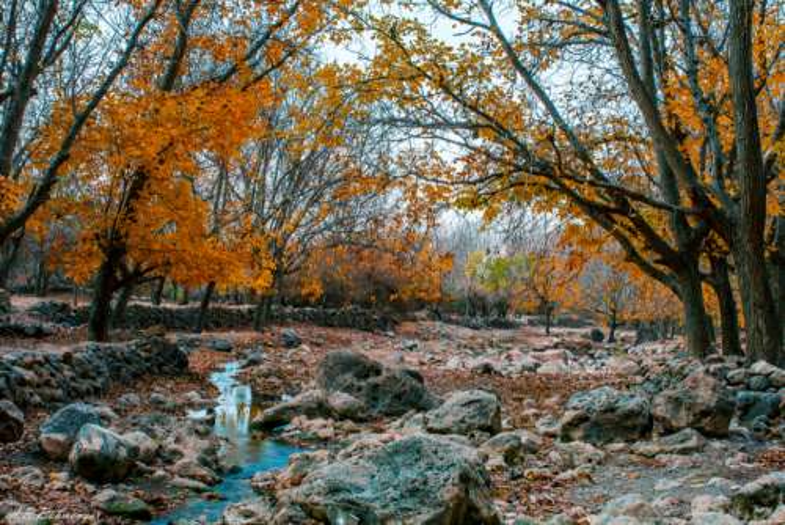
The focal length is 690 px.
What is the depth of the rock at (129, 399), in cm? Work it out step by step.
Opposite edges: (116, 402), (141, 400)
True size ≈ 33.4 cm
Size in the image = sqrt((141 - 116)^2 + (402 - 400)^2) = 25 px
Distance from the camera = focal length * true size / size in the image = 690 * 33.4 / 25 = 921.8 cm
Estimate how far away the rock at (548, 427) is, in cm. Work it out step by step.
Opposite edges: (534, 425), (560, 425)
True size ≈ 30.2 cm
Size in the image = 560 - 534 = 26 px
Distance from the camera = focal length * true size / size in the image = 690 * 30.2 / 26 = 801.5 cm
